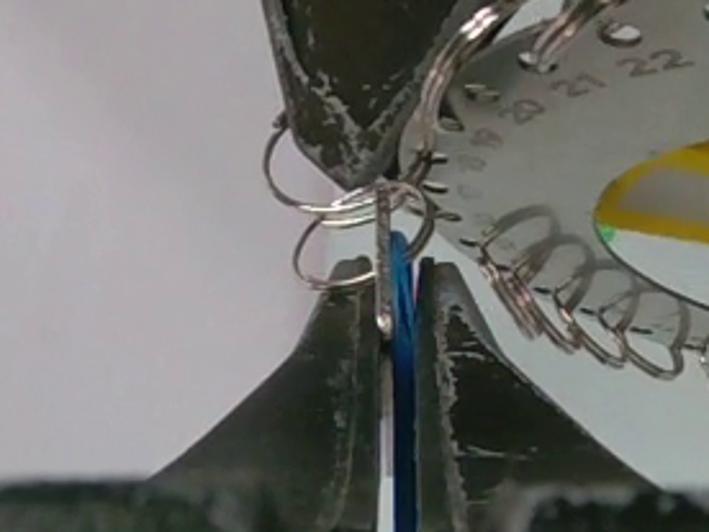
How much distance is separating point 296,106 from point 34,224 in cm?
56.0

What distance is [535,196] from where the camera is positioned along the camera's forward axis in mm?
147

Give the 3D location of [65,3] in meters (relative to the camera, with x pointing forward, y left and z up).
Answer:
(0.665, 0.174, 0.159)

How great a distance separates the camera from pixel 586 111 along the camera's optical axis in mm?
131

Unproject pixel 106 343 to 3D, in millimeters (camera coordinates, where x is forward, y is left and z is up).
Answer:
(715, 154, -46)

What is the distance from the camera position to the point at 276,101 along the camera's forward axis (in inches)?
29.07

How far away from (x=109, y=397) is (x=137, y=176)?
14.0cm

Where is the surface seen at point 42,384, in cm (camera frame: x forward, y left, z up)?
(70.0, 18.9, -7.0)

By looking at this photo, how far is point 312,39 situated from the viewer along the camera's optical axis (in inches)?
5.63

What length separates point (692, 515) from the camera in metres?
0.034

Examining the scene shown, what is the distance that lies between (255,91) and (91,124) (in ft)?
0.362

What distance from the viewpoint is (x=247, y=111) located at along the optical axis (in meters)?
0.731

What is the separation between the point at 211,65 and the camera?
71.5 centimetres

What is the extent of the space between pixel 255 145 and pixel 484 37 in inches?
24.12

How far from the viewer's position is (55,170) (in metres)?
0.681

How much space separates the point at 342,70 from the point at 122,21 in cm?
57.3

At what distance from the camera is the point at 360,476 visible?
0.080 meters
